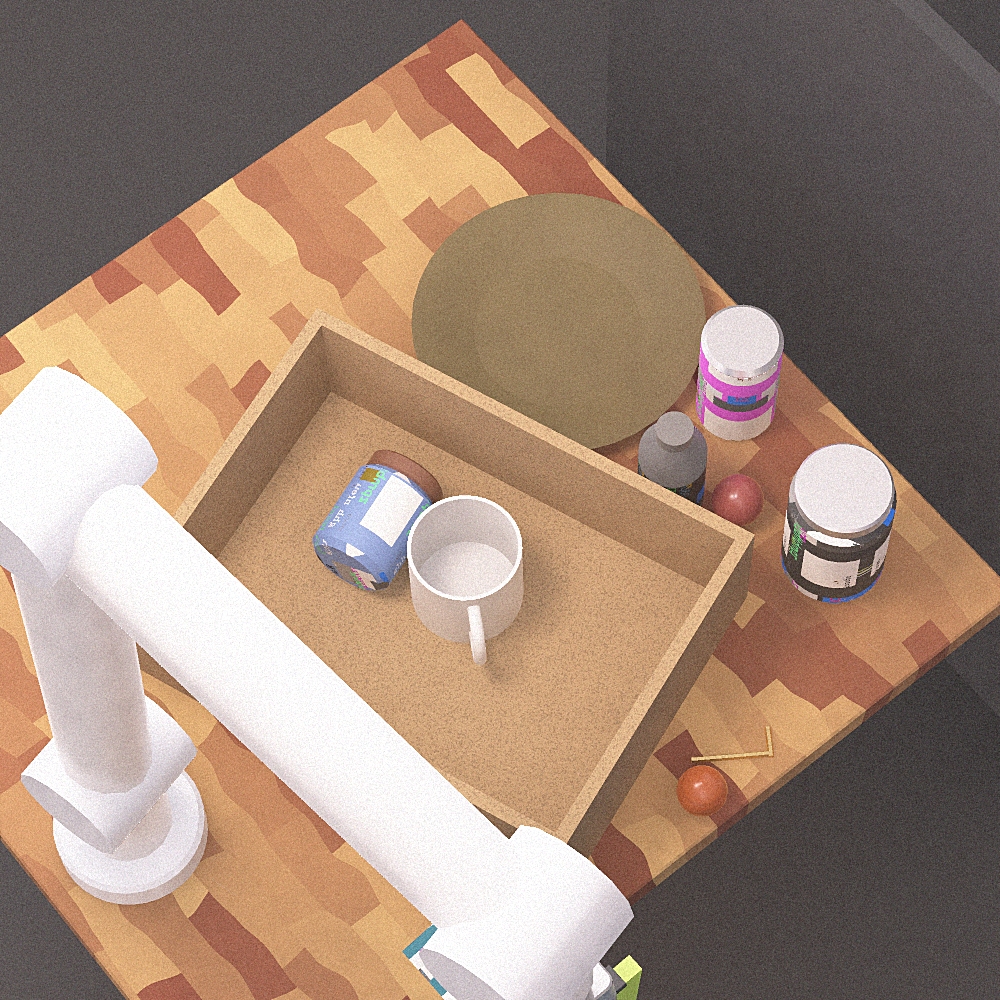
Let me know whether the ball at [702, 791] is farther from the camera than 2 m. yes
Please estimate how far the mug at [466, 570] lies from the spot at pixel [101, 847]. Estimated: 0.4 m.
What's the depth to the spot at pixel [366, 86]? It's 2.9 m away.
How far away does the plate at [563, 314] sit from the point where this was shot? Roughly 2.8 m.
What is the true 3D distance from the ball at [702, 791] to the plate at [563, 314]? About 0.5 m, straight-line.
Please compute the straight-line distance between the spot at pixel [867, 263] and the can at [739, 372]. Approximately 0.4 m.
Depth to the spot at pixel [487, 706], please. Its depth is about 2.6 m.
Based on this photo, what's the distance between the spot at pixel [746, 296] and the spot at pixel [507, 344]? Around 0.6 m.
